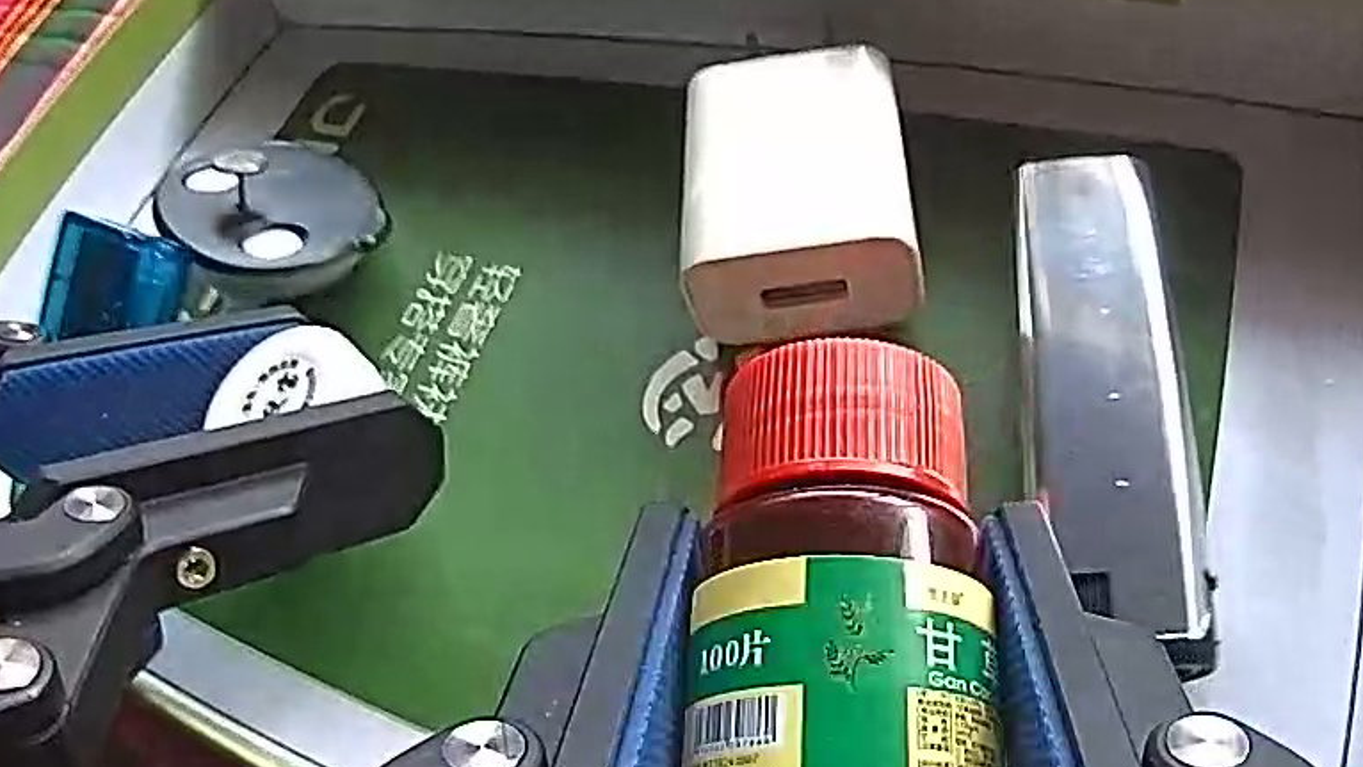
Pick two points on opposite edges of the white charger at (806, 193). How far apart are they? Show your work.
Real span ≈ 3.2 cm
Edges: (681, 209), (909, 181)
Apparent span = √((909 − 681)² + (209 − 181)²) = 230 px
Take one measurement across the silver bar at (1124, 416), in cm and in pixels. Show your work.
Real span ≈ 2.1 cm
Edges: (1026, 427), (1187, 410)
Apparent span = √((1187 − 1026)² + (427 − 410)²) = 162 px
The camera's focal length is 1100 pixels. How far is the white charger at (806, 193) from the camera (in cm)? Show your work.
Depth = focal length × real span ÷ apparent span = 1100 × 3.2 ÷ 230 = 15.3 cm
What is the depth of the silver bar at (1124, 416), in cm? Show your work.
Depth = focal length × real span ÷ apparent span = 1100 × 2.1 ÷ 162 = 14.3 cm
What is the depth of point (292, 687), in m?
0.136
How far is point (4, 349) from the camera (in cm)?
12.1
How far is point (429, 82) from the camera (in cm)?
21.1
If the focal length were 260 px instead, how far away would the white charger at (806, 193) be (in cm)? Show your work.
Depth = focal length × real span ÷ apparent span = 260 × 3.2 ÷ 230 = 3.6 cm
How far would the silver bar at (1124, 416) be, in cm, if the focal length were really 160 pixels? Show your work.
Depth = focal length × real span ÷ apparent span = 160 × 2.1 ÷ 162 = 2.1 cm
